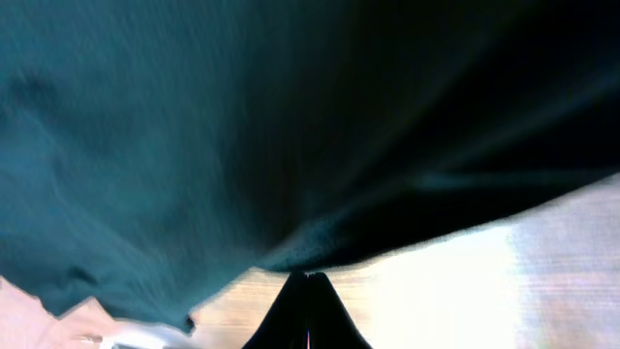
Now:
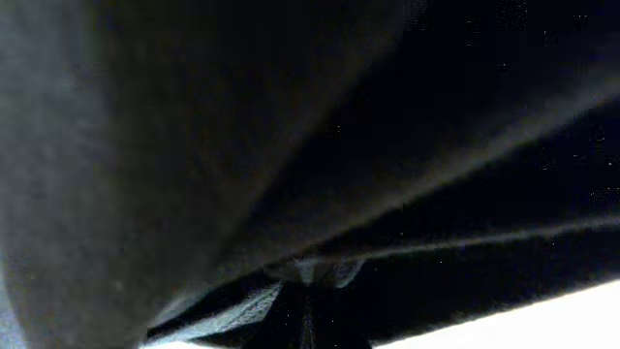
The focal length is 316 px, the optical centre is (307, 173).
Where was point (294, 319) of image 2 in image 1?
on the gripper
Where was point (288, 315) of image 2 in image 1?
on the gripper
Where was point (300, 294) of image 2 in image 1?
on the gripper
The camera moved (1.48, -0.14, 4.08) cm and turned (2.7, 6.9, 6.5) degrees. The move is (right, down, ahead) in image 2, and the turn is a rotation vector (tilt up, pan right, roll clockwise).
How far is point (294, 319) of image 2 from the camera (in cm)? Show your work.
Same point in image 1: it moves with the camera, so can't triangulate
Estimated depth ≈ 6.5 cm
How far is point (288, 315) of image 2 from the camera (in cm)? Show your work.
Same point in image 1: it moves with the camera, so can't triangulate
Estimated depth ≈ 6.5 cm
